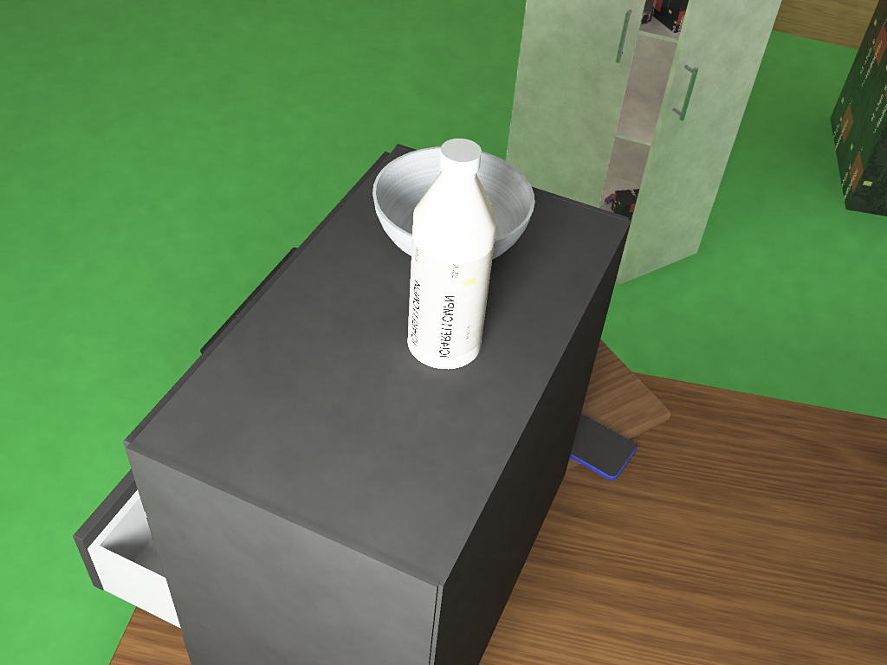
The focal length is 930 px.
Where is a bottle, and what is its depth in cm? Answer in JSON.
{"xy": [451, 261], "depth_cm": 71.7}
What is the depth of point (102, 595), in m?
1.808
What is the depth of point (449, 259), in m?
0.716
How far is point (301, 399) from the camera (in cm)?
77.3
